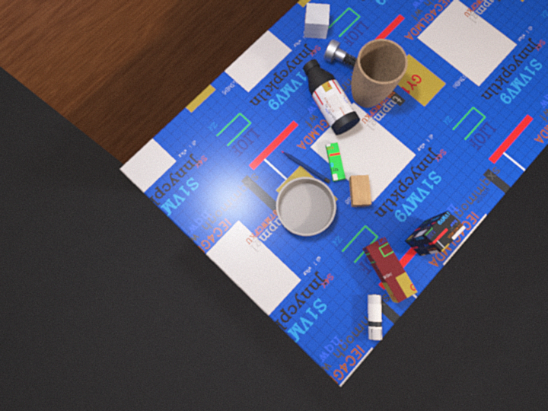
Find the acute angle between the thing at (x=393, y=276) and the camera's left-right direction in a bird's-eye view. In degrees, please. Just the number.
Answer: 62
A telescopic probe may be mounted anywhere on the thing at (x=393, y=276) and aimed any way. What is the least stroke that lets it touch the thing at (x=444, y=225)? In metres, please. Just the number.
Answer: 0.035
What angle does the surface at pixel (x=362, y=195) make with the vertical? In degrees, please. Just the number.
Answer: 90
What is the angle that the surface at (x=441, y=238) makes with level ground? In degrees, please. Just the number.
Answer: 0
